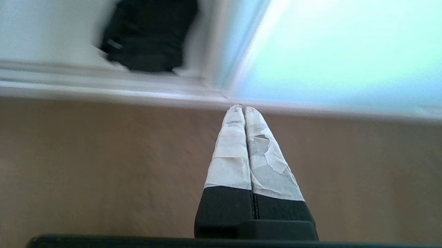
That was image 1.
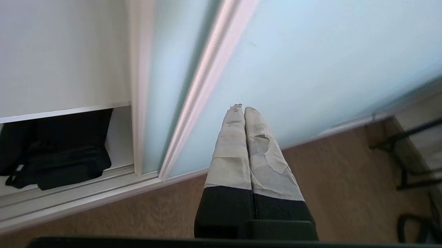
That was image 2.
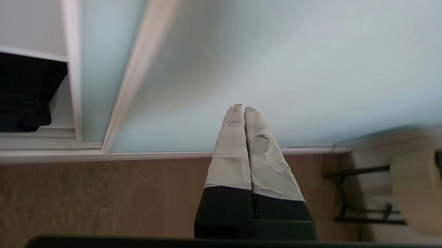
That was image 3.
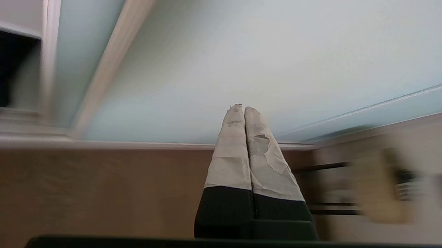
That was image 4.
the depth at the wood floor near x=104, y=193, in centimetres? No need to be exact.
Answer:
Roughly 88 cm from the viewpoint.
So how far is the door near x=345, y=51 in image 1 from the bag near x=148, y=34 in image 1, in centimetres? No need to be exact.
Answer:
roughly 59 cm
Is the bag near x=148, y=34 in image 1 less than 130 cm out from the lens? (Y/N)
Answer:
Y
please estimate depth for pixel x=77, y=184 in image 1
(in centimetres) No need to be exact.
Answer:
Roughly 78 cm from the viewpoint.
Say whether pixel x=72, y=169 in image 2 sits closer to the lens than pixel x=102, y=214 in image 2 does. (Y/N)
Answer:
Y
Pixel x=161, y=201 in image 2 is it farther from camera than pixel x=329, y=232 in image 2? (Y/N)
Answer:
N
